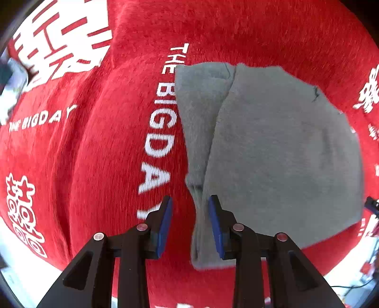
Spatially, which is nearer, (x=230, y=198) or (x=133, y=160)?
(x=230, y=198)

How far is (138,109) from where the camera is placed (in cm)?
17.2

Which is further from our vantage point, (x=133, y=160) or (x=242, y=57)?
(x=242, y=57)

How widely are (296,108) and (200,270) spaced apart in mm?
257

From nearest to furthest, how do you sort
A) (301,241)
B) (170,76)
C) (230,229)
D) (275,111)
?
(230,229), (301,241), (275,111), (170,76)

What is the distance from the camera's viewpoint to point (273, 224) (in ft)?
0.41

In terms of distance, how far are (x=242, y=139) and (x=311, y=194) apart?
4.49 inches

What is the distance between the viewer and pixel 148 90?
0.18 meters

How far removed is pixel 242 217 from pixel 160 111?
0.15 m

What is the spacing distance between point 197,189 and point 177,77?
0.14 m

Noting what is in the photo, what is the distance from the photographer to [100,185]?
0.493ft

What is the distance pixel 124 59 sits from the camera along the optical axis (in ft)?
0.70

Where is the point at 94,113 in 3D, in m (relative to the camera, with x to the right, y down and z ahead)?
(-0.153, -0.076, 0.188)

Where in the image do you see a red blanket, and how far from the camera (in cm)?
(94,154), 16.3 cm

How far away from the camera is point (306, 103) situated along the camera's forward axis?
17.9cm

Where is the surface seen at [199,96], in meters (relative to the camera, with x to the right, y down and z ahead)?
(0.010, -0.076, 0.160)

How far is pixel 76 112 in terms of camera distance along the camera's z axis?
0.17 meters

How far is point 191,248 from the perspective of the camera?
0.434 ft
